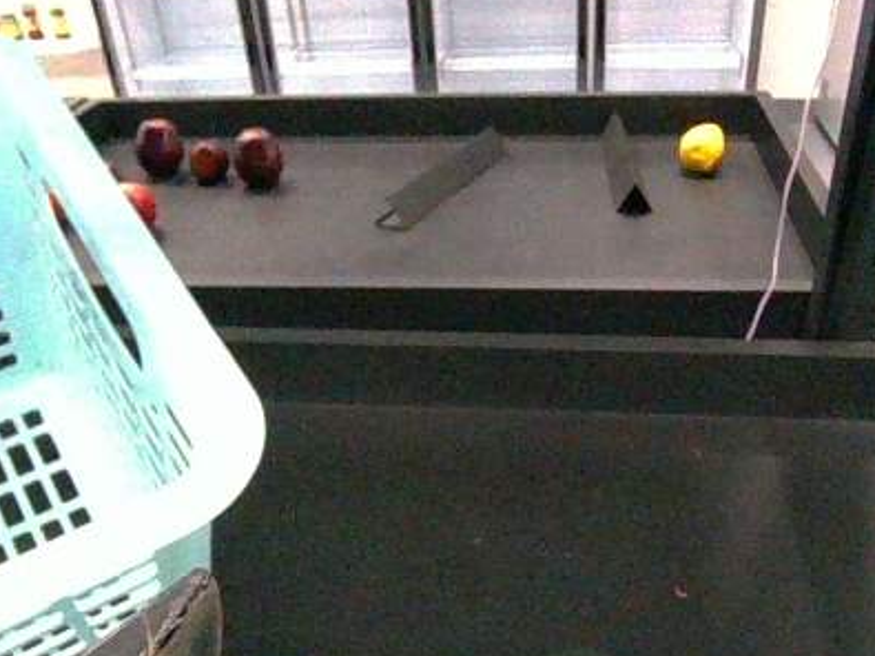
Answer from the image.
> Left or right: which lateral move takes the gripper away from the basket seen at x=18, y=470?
right
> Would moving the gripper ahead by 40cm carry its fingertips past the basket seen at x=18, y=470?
yes
